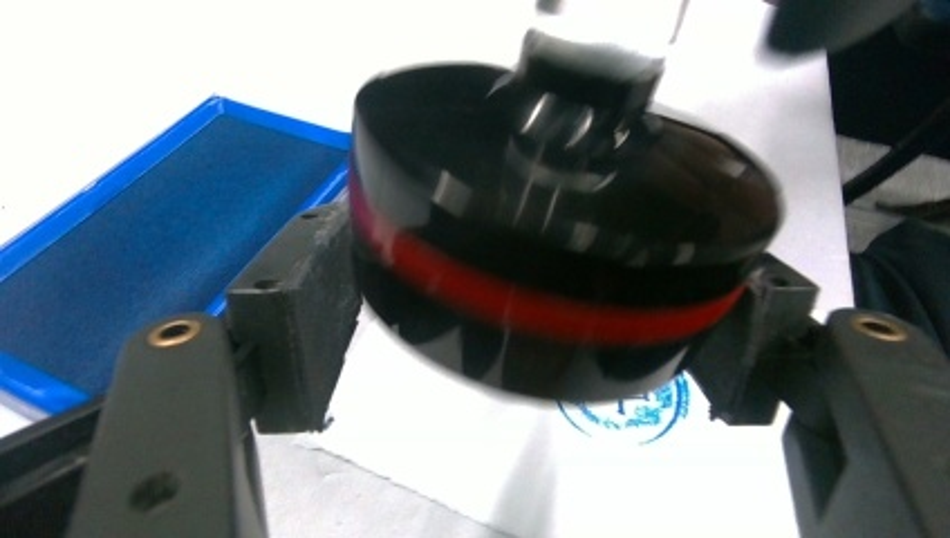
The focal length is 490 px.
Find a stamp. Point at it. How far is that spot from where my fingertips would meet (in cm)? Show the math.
Where the fingertips would meet: pixel (496, 248), depth ≈ 10.8 cm
Stamp: pixel (641, 418), depth ≈ 14.3 cm
Forward = object depth − fingertip depth = 14.3 − 10.8 = 3.5 cm
Right of the fingertips ≈ 4.4 cm
Down from the fingertips ≈ 4.8 cm
Straight-line distance = √(forward² + right² + down²) = √(3.5² + 4.4² + 4.8²) = 7.4 cm
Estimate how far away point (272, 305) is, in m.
0.068
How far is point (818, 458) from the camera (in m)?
0.066
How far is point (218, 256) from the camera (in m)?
0.161
